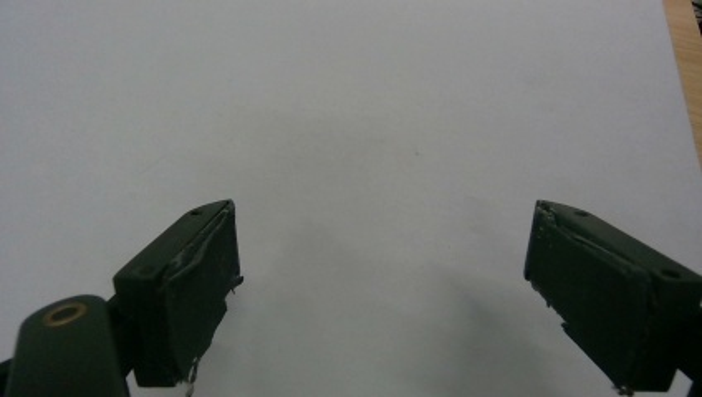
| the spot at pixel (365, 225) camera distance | 13.2 cm |
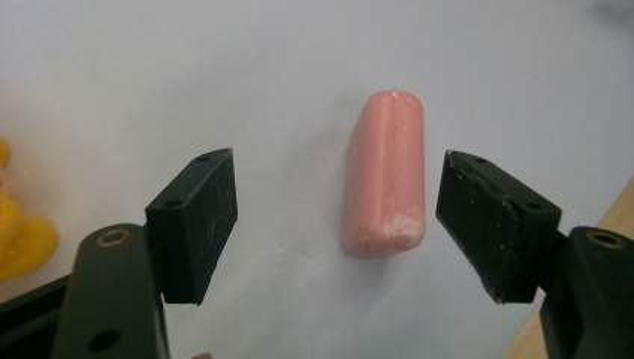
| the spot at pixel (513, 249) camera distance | 7.6 cm |
